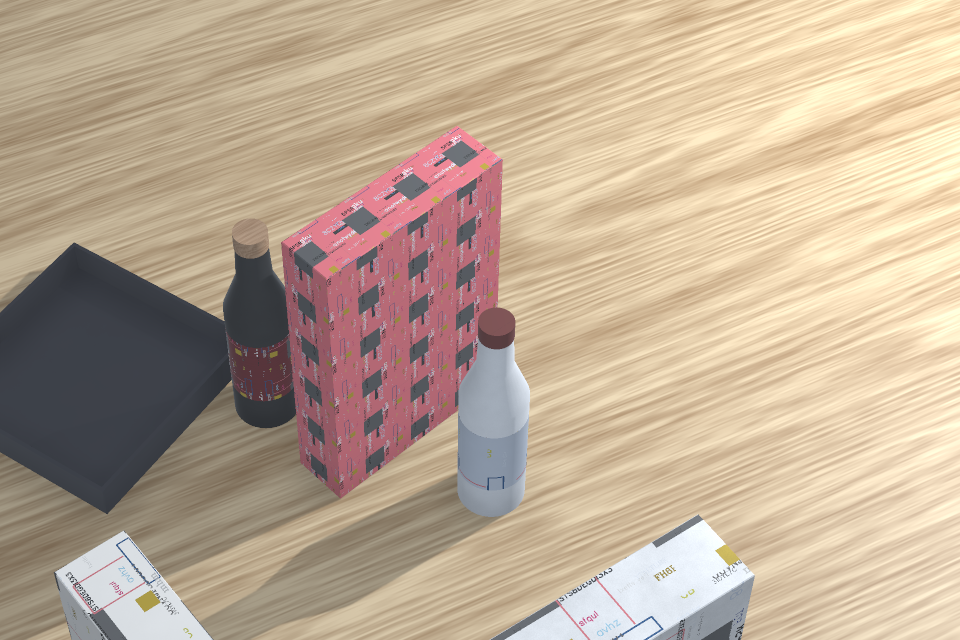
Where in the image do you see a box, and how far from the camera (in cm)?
(391, 306), 165.4 cm

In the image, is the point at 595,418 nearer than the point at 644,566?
No

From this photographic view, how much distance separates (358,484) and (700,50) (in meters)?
0.672

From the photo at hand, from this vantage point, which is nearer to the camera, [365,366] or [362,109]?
[365,366]

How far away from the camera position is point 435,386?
5.874ft

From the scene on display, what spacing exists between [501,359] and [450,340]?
0.450 ft

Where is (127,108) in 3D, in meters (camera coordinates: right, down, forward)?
(-0.367, -0.220, 2.099)

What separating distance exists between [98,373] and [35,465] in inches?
4.73

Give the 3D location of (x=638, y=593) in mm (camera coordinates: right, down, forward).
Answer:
(120, 207, 1525)

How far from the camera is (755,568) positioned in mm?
1744

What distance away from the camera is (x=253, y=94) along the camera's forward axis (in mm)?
2115

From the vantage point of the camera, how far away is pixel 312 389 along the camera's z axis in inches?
66.82

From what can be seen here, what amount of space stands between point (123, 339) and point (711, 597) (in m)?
0.658

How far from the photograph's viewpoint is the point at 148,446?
1.782 meters

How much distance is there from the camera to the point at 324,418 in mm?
1712

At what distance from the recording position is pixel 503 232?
1994 mm

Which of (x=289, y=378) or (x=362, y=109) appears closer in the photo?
(x=289, y=378)

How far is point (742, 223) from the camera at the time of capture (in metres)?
2.007
